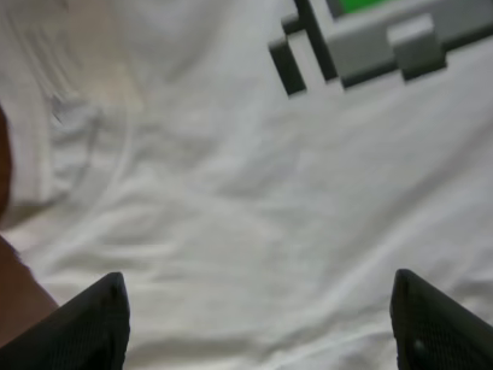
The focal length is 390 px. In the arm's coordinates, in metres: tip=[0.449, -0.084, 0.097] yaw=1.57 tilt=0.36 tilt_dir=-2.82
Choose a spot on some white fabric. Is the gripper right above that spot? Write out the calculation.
White fabric: at (257, 200)
Spot straight below the gripper: (285, 198)
Gap right in the picture ≈ -0.014 m
Gap up in the picture ≈ -0.002 m
Picture right, in the arm's axes = (cos(yaw), sin(yaw)) = (cos(1.57), sin(1.57)) = (0.001, 1.000)
Picture up, in the arm's axes = (-sin(yaw), cos(yaw)) = (-1.000, 0.001)
Move = gap right × picture right + gap up × picture up = -0.014 × (0.001, 1.000) + (-0.002) × (-1.000, 0.001) = (0.002, -0.014) m
Target = tip + move = (0.449, -0.084) + (0.002, -0.014) = (0.451, -0.098) m
Distance to move = √(0.002² + (-0.014)²) = 0.014 m
Lined up (within 0.02 m)? 0.014 < 0.02, so yes
